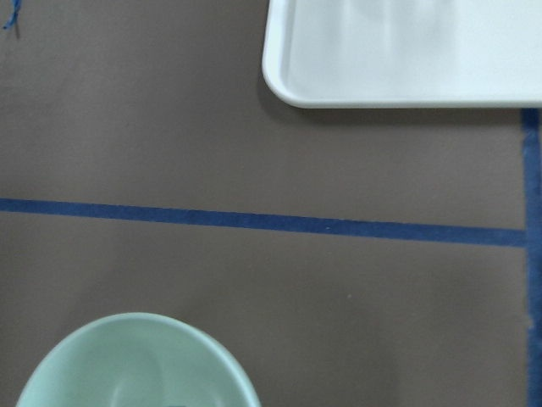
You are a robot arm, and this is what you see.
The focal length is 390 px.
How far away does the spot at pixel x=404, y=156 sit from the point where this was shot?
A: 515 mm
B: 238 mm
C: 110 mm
B
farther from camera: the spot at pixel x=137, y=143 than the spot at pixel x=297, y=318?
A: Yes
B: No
A
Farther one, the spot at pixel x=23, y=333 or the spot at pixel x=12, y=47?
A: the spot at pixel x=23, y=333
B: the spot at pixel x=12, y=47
B
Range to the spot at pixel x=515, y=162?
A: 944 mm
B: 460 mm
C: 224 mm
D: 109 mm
C
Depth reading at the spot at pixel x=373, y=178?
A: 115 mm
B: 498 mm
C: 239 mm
C
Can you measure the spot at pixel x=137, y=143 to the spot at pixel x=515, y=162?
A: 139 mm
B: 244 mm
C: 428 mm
B
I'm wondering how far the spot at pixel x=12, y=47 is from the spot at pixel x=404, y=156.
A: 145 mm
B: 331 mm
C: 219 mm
B
